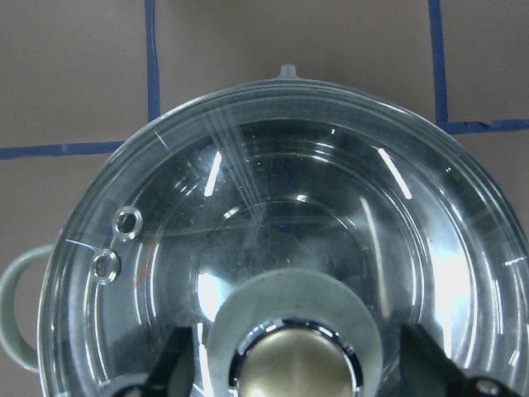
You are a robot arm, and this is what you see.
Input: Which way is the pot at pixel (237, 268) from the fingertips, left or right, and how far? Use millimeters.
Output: 29 mm left
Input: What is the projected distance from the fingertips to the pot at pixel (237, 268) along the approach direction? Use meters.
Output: ~0.065 m
